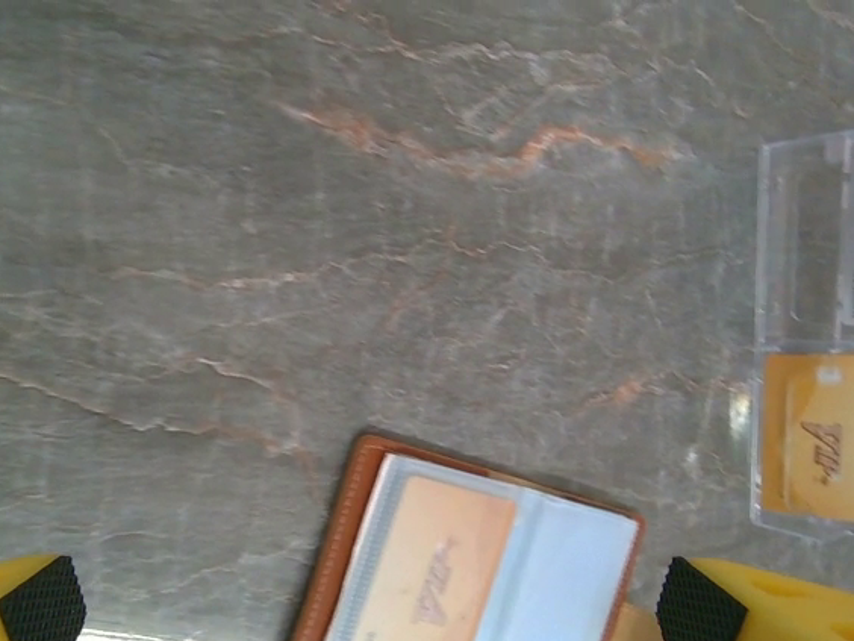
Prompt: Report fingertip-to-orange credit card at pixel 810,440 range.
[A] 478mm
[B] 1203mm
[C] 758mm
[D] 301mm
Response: [D]

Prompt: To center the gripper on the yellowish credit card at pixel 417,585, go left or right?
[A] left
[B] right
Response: [B]

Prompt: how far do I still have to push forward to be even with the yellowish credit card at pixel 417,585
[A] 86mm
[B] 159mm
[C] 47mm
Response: [A]

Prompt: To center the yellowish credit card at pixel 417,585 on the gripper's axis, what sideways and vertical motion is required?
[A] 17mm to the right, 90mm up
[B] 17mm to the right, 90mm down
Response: [B]

